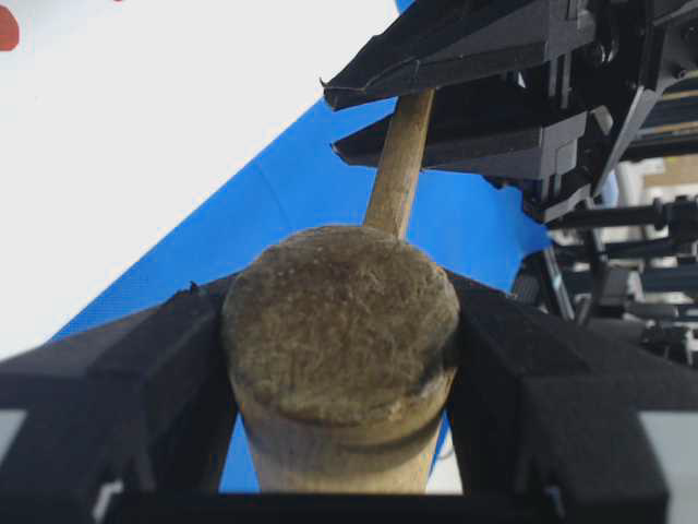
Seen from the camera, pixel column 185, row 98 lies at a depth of 36.5 cm.
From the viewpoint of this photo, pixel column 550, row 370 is 9.7 cm away.
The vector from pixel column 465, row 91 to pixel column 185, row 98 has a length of 18.2 cm.
